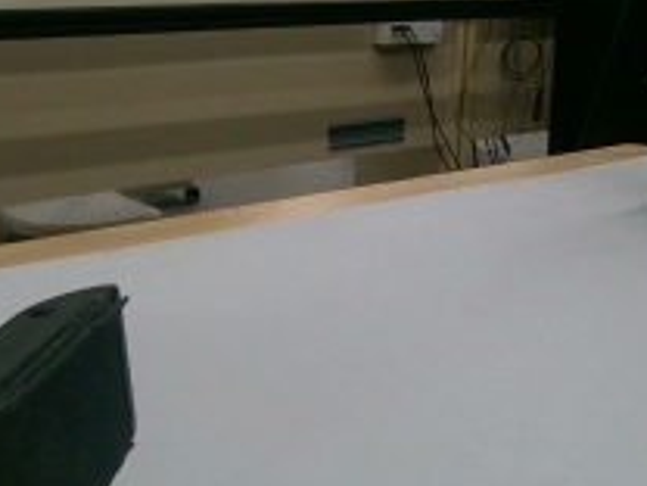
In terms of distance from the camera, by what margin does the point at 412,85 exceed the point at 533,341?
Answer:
136.0 cm
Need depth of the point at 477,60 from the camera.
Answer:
174.2 cm
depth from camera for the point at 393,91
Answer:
168.3 cm
